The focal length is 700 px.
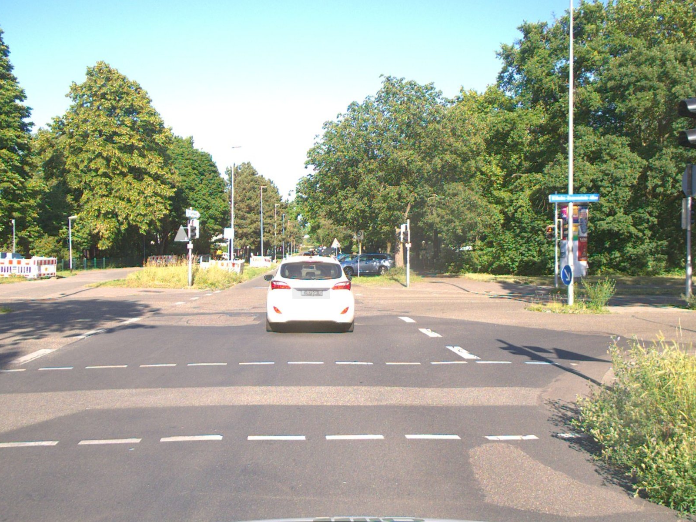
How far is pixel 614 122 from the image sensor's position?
4295 centimetres

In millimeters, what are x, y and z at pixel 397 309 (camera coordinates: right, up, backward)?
(1452, -1347, -20494)

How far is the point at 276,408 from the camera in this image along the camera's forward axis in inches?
282

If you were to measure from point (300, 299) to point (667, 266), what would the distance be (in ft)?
114

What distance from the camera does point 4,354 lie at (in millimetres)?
11038

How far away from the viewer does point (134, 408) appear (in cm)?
712

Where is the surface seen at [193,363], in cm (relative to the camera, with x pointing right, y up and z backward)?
(-226, -142, -1020)

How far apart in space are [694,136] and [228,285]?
105 feet

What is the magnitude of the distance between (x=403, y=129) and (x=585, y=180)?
36.0 feet

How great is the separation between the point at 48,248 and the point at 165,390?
4571 centimetres

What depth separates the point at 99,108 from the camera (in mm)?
64093

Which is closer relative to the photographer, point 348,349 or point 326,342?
point 348,349

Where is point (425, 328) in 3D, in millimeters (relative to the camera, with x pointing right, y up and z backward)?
(1671, -1380, -15196)

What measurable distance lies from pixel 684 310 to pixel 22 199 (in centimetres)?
4316

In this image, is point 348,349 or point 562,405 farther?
point 348,349

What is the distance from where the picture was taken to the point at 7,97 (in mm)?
45827

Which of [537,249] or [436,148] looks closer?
[436,148]

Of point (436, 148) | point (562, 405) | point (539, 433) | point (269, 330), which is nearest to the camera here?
point (539, 433)

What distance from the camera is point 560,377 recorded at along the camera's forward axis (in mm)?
9226

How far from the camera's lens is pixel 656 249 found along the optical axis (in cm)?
4200

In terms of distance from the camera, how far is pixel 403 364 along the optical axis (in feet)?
33.5

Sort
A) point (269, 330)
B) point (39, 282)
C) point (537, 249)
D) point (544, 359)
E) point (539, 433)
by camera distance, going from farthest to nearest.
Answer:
point (537, 249), point (39, 282), point (269, 330), point (544, 359), point (539, 433)

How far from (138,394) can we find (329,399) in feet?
7.03
